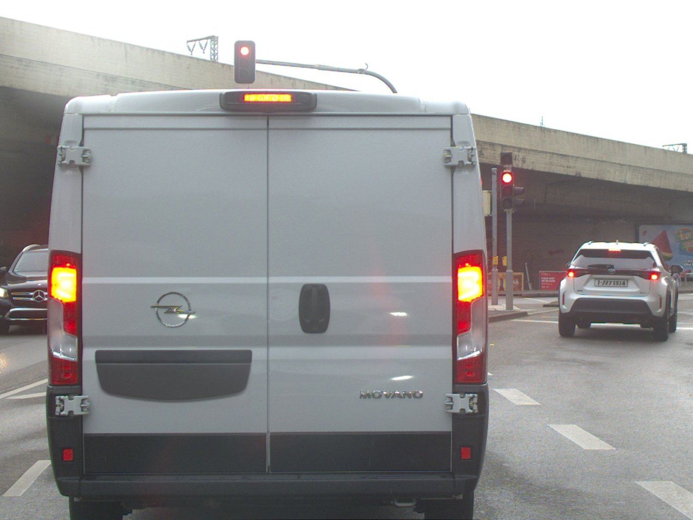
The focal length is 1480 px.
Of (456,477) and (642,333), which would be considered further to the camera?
(642,333)

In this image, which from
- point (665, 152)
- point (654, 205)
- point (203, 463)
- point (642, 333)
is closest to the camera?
point (203, 463)

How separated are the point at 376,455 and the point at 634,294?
17165mm

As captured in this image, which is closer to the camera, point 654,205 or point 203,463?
point 203,463

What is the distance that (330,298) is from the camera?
262 inches

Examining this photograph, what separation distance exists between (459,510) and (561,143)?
5241 centimetres

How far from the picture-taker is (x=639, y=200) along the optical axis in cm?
6878

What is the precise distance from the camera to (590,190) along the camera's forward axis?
214 feet

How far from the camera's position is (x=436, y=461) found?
261 inches

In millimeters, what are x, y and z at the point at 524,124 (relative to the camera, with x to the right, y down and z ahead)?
(6739, -5091, 56213)

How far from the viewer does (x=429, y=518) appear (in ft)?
24.1

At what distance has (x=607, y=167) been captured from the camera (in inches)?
2409

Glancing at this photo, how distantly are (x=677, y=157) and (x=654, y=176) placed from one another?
230cm

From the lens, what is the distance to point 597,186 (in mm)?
65568

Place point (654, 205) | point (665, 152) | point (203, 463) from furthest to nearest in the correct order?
point (654, 205) → point (665, 152) → point (203, 463)

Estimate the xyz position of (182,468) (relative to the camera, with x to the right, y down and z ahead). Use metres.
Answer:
(-0.73, 0.92, 6.59)

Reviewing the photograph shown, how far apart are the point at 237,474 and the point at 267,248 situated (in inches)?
40.0

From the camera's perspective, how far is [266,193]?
6720 mm

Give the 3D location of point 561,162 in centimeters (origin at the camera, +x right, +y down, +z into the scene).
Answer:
(847, -381, 5829)

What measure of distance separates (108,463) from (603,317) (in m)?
17.9

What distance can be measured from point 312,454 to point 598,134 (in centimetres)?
5528

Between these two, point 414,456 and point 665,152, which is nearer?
point 414,456

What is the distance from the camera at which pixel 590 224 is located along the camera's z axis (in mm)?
72049
